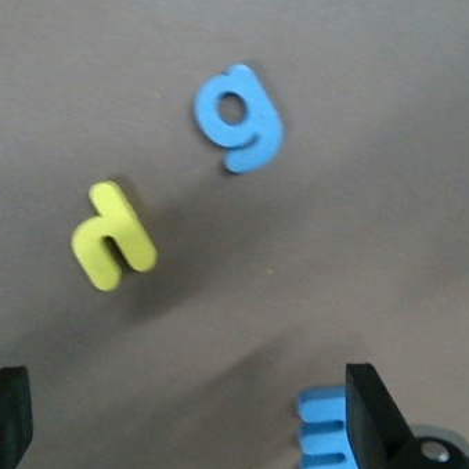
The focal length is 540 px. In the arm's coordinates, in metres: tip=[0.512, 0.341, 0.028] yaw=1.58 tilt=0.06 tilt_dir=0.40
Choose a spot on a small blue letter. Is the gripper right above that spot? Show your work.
Small blue letter: pixel (253, 140)
Where the gripper would land: (191, 327)
Offset right in the image ≈ 0.022 m
Offset up in the image ≈ 0.068 m
Image right, in the arm's axes = (cos(yaw), sin(yaw)) = (cos(1.58), sin(1.58)) = (-0.009, 1.000)
Image up, in the arm's axes = (-sin(yaw), cos(yaw)) = (-1.000, -0.009)
Move = offset right × image right + offset up × image up = 0.022 × (-0.009, 1.000) + 0.068 × (-1.000, -0.009) = (-0.068, 0.021) m
Goal = tip + move = (0.512, 0.341) + (-0.068, 0.021) = (0.444, 0.362) m
Length of the move = √((-0.068)² + 0.021²) = 0.071 m
Lined up (within 0.02 m)? 0.071 ≥ 0.02, so no
